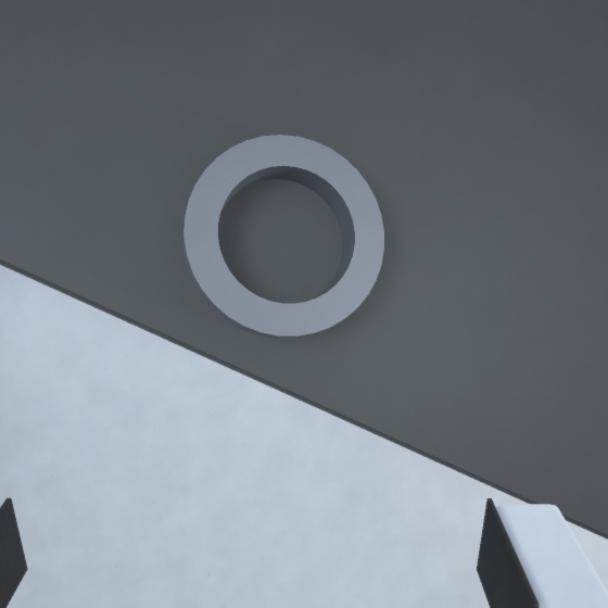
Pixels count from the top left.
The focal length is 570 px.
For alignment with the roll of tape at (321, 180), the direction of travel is right.
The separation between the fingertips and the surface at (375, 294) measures 9.5 inches.
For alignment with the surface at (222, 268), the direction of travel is left.
